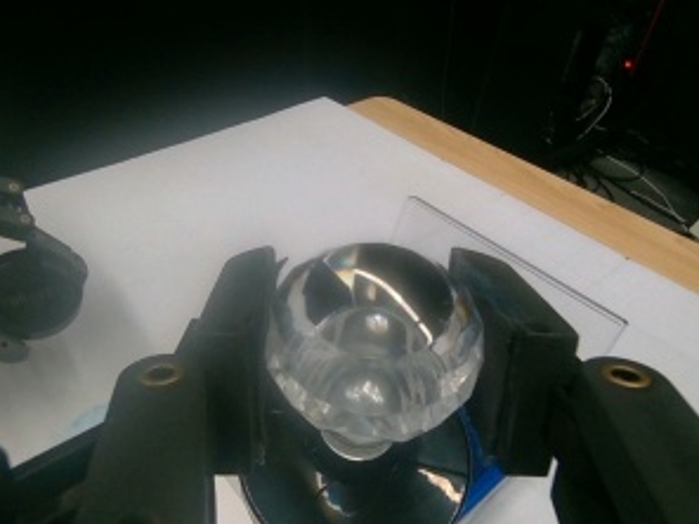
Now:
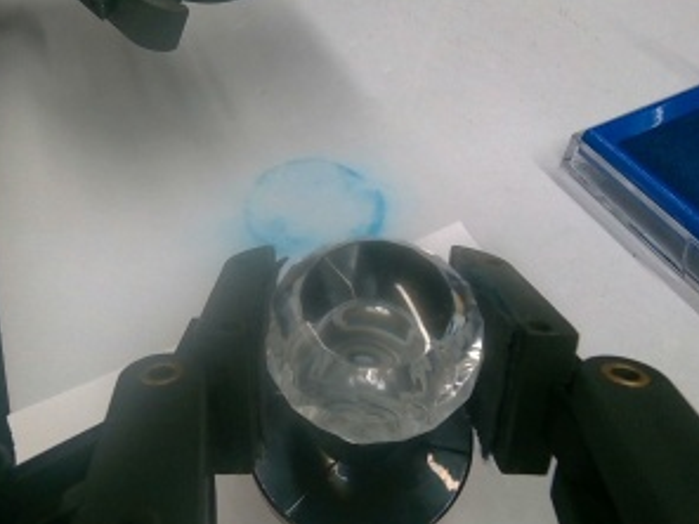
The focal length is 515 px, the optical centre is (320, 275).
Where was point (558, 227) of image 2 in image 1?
hidden
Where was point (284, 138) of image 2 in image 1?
[93, 390]
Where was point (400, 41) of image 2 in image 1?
[176, 306]
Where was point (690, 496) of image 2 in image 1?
on the gripper
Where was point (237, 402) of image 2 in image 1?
on the gripper
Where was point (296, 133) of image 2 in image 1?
[101, 385]
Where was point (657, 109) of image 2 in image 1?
hidden
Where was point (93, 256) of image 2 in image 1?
out of view
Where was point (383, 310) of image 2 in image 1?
moved
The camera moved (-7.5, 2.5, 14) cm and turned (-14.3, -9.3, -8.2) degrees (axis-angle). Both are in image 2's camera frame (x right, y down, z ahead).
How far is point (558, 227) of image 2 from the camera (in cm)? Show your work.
Same point in image 1: hidden, so can't triangulate
Depth by eye ~ 17.0 cm
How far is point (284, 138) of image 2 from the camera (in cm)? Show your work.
Same point in image 1: (93, 390)
Lens distortion: small
With the camera's turn undone = (93, 390) rotated by (14.3, 9.3, 8.2) degrees = (186, 232)
Disparity in x = 186 - 284 = -98 px
Pixels from centre = 186 - 320 = -134 px
Depth = (focal length * move right - pixels from centre * move ahead) / disparity = (515 * (-7.5) - (-134) * 14) / (-98) = (-3862.5 - (-1876)) / (-98) = -1986.5 / (-98) = 20.3 cm
